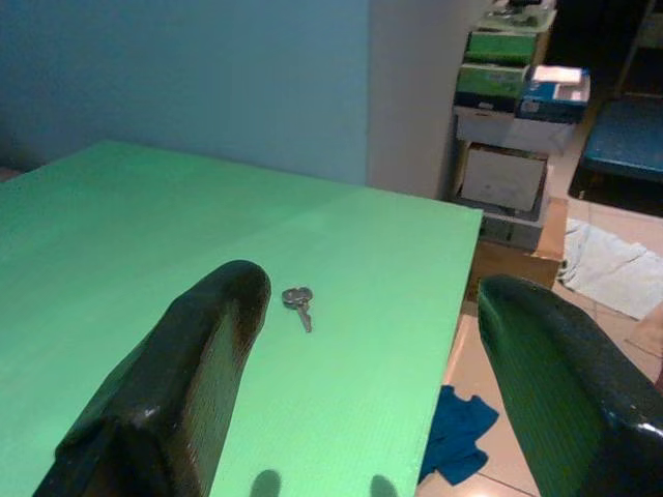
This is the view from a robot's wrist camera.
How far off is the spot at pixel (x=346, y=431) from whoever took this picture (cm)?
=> about 27.3 centimetres
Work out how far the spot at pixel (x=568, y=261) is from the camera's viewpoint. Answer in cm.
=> about 124.0 centimetres
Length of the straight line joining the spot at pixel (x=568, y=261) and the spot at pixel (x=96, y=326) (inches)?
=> about 49.5 inches
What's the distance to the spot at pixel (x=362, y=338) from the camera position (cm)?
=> about 33.8 centimetres
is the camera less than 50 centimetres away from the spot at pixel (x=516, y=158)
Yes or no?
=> no
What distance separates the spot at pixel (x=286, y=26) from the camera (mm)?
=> about 458 millimetres
